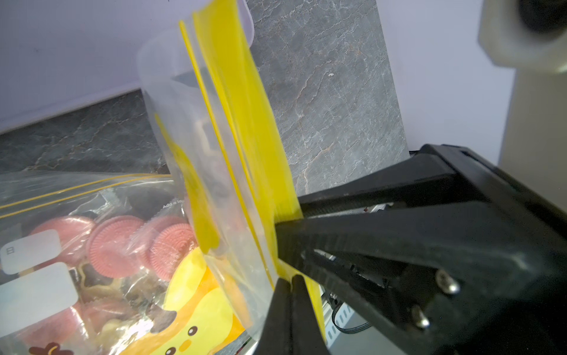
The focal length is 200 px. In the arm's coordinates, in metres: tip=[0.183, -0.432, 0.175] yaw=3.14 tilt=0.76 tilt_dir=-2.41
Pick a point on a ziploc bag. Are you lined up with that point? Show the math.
Ziploc bag: pixel (109, 285)
Going straight down, the gripper lands at: (205, 225)
Error right in the picture: about -0.076 m
Error up in the picture: about -0.025 m
Picture right, in the arm's axes = (cos(yaw), sin(yaw)) = (cos(3.14), sin(3.14)) = (-1.000, 0.002)
Picture up, in the arm's axes = (-sin(yaw), cos(yaw)) = (-0.002, -1.000)
Move = error right * picture right + error up * picture up = -0.076 * (-1.000, 0.002) + (-0.025) * (-0.002, -1.000) = (0.076, 0.025) m
Target = tip + move = (0.183, -0.432) + (0.076, 0.025) = (0.259, -0.407) m
Length of the move = sqrt(0.076^2 + 0.025^2) = 0.080 m
Lined up (within 0.02 m)? 0.080 >= 0.02, so no
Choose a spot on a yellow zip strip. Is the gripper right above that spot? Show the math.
Yellow zip strip: pixel (154, 175)
Going straight down, the gripper lands at: (205, 225)
Error right in the picture: about -0.047 m
Error up in the picture: about 0.052 m
Picture right, in the arm's axes = (cos(yaw), sin(yaw)) = (cos(3.14), sin(3.14)) = (-1.000, 0.002)
Picture up, in the arm's axes = (-sin(yaw), cos(yaw)) = (-0.002, -1.000)
Move = error right * picture right + error up * picture up = -0.047 * (-1.000, 0.002) + 0.052 * (-0.002, -1.000) = (0.047, -0.052) m
Target = tip + move = (0.183, -0.432) + (0.047, -0.052) = (0.230, -0.484) m
Length of the move = sqrt(0.047^2 + (-0.052)^2) = 0.070 m
Lined up (within 0.02 m)? 0.070 >= 0.02, so no
